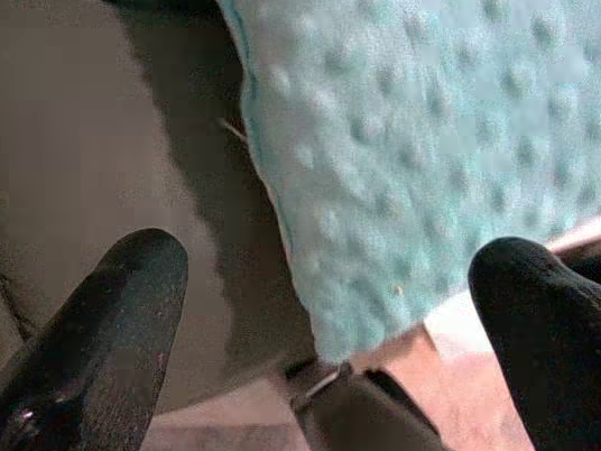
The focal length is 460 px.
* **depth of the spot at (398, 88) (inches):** 6.3
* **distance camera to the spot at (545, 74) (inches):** 6.8
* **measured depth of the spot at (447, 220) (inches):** 7.0
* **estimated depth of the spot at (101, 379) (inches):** 2.4
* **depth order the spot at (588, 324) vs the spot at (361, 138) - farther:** spot at (361, 138)
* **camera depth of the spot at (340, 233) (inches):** 7.0
